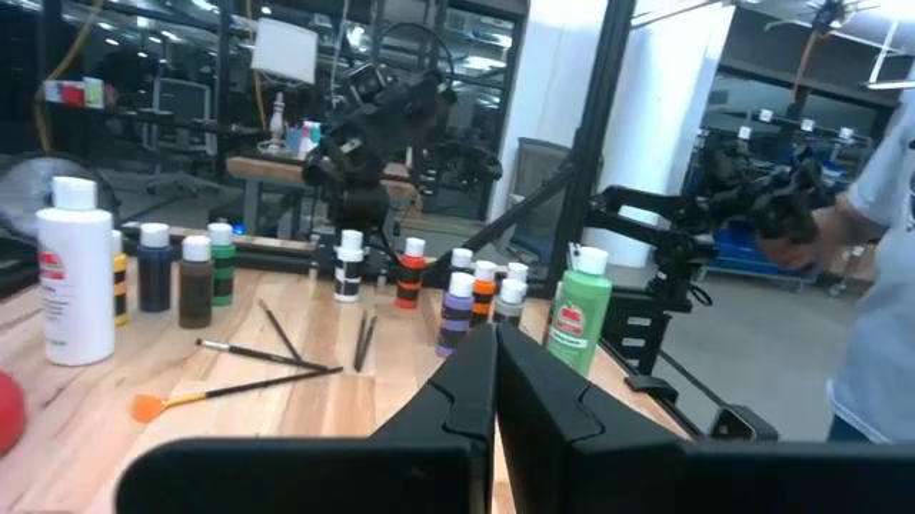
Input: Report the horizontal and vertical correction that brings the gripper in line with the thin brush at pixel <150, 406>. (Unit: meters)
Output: Left by 0.265 m, down by 0.184 m.
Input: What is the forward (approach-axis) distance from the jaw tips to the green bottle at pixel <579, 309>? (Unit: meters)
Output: 0.327 m.
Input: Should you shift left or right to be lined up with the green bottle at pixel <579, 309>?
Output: Right.
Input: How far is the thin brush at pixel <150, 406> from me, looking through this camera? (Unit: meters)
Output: 0.376 m.
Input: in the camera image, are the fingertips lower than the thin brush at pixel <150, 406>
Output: No.
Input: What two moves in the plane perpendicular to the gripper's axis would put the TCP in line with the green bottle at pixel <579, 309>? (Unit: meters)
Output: Right by 0.109 m, down by 0.149 m.
